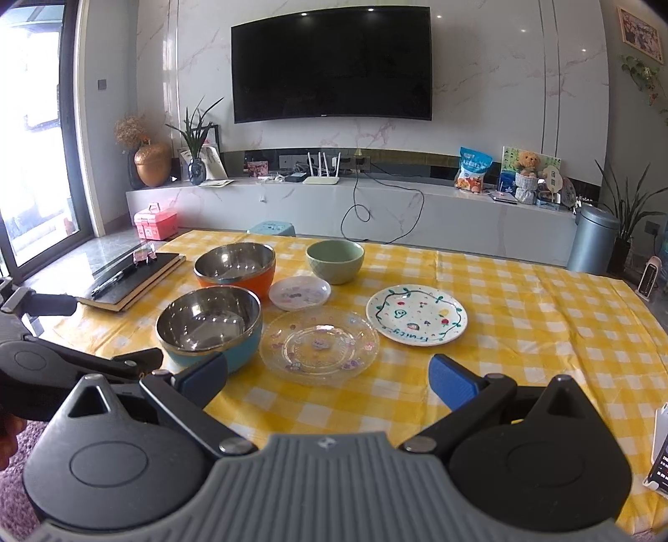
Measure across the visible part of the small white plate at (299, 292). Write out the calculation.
Actual size ~ 9.5 cm
Opposite edges: (269, 297), (330, 287)
Size in pixels = sqrt((330 - 269)**2 + (297 - 287)**2) = 62 px
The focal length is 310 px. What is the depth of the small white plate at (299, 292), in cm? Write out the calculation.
Depth = focal length * actual size / size in pixels = 310 * 9.5 / 62 = 47.5 cm
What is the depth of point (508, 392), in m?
0.075
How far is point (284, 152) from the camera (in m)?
1.849
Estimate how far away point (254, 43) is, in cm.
142.5
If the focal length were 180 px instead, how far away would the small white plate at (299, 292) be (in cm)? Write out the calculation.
Depth = focal length * actual size / size in pixels = 180 * 9.5 / 62 = 27.6 cm
